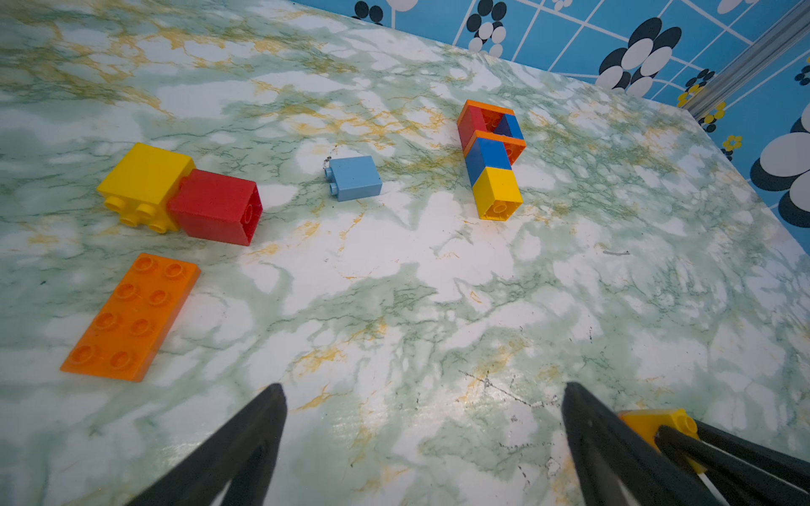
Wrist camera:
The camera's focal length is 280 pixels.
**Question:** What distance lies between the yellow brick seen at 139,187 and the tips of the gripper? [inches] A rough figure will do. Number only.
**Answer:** 8

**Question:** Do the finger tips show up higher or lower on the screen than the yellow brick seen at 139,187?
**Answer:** lower

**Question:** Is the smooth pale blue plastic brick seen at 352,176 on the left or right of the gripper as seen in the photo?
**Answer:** left

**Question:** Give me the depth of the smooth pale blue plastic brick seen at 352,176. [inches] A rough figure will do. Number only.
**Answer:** 10

